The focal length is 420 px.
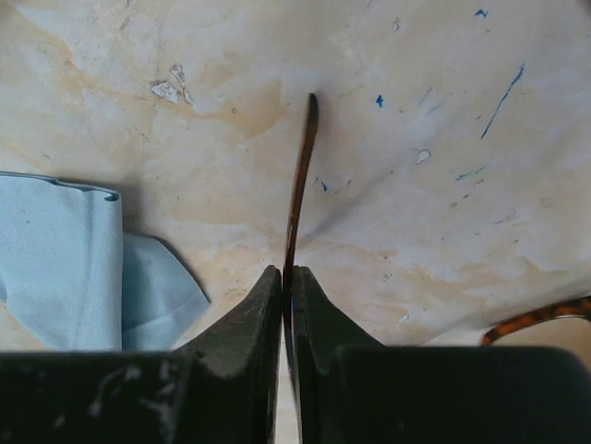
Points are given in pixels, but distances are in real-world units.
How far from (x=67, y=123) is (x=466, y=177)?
0.13 m

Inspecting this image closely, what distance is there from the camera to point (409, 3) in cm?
10.9

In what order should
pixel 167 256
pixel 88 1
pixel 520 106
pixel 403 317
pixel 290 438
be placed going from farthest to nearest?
pixel 290 438 → pixel 403 317 → pixel 167 256 → pixel 520 106 → pixel 88 1

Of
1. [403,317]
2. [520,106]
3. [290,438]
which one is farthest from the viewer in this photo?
[290,438]

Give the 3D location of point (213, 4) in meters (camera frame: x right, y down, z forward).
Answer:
(-0.021, -0.057, 0.107)

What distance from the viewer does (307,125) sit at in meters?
0.13

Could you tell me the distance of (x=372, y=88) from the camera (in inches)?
4.86

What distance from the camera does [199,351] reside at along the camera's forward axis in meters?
0.07

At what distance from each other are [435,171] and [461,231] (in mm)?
32

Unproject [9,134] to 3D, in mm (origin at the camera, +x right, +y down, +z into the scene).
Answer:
(-87, -27, 126)

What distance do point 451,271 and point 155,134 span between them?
0.13 m

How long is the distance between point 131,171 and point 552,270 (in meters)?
0.17

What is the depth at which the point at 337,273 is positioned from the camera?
17.0cm

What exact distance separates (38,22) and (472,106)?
12.6cm

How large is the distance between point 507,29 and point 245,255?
11.4 cm

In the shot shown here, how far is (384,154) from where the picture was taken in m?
0.14

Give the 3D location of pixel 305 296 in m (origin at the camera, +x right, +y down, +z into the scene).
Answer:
(0.003, 0.020, 0.111)

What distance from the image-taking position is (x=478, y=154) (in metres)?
0.14

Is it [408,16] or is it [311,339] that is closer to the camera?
[311,339]

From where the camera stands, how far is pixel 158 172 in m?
0.14

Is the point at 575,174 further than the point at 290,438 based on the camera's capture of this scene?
No

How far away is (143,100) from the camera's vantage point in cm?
12.2

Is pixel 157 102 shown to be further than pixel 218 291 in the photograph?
No
